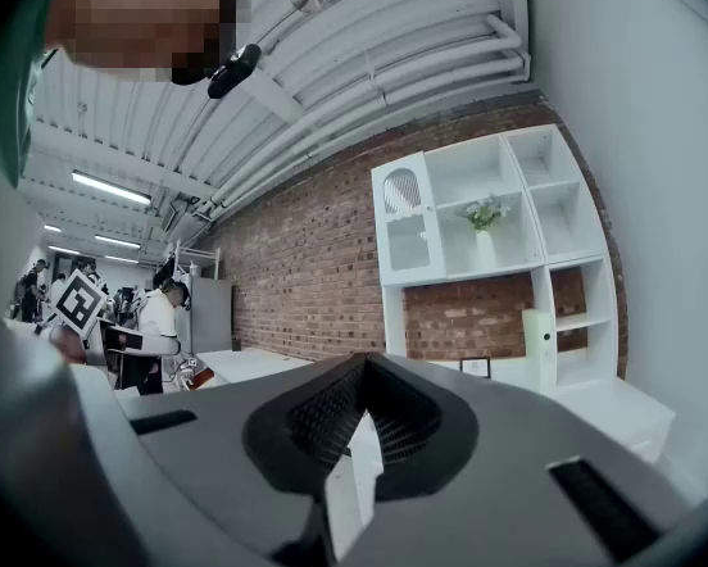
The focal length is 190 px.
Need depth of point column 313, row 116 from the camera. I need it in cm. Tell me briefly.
Point column 313, row 116 has a depth from the camera of 114.5 cm.
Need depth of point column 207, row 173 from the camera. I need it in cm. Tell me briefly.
Point column 207, row 173 has a depth from the camera of 215.7 cm.
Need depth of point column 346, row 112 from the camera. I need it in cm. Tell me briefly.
Point column 346, row 112 has a depth from the camera of 129.1 cm.
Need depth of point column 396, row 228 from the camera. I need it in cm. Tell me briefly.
Point column 396, row 228 has a depth from the camera of 89.2 cm.
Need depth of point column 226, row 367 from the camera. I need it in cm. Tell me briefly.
Point column 226, row 367 has a depth from the camera of 130.7 cm.
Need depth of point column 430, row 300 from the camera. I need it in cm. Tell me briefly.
Point column 430, row 300 has a depth from the camera of 110.2 cm.
